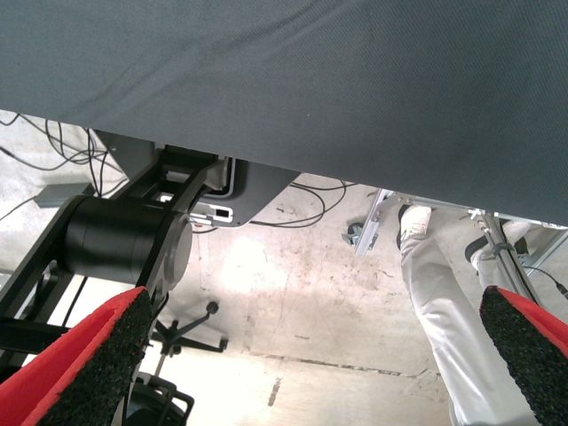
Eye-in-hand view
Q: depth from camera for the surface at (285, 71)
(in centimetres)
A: 16.8 cm.
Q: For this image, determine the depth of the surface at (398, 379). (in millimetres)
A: 2135 mm.
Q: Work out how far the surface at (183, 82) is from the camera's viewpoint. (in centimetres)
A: 17.6 cm.
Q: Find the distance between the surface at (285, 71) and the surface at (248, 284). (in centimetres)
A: 153.5 cm.
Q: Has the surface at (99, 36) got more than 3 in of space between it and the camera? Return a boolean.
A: True
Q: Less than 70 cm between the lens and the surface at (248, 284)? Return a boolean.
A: False
